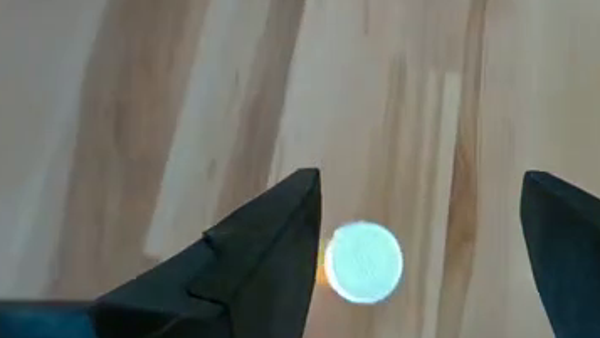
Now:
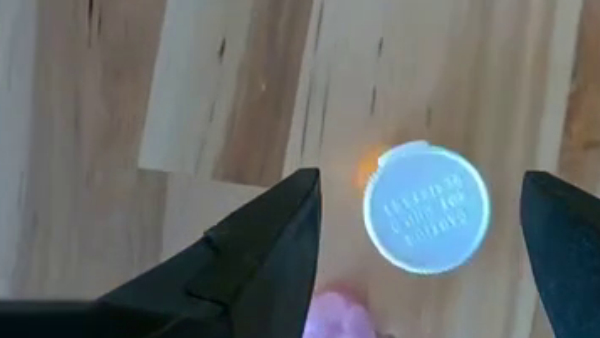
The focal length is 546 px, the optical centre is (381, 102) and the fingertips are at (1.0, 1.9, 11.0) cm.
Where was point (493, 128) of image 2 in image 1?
[401, 225]
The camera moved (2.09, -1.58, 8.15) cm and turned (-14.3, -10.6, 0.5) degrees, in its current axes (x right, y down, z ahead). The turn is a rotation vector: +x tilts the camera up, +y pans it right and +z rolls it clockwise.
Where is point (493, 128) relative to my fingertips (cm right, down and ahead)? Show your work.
In image 1: (401, 225)
Lens distortion: small
Corrected for the turn = (401, 225) rotated by (14.3, 10.6, -0.5) degrees = (503, 87)
Shift in y = 87 - 128 = -41 px
Pixels from centre = 87 - 102 = -15 px
Depth = (focal length × move down - pixels from centre × move ahead) / shift = (546 × (-1.58) - (-15) × 8.15) / (-41) = (-862.68 - (-122.25)) / (-41) = -740.43 / (-41) = 18.1 cm
Right of the camera = (x - centre x) × depth / focal length = (493 - 381) × 18.1 / 546 = 3.7 cm
Down from the camera = (y - centre y) × depth / focal length = (128 - 102) × 18.1 / 546 = 0.9 cm
From the fingertips = (right, down, depth) - fingertips = (3.7, 0.9, 18.1) - (1.0, 1.9, 11.0) = (2.7, -1.0, 7.1) cm
Would the fingertips close on that exact spot? no
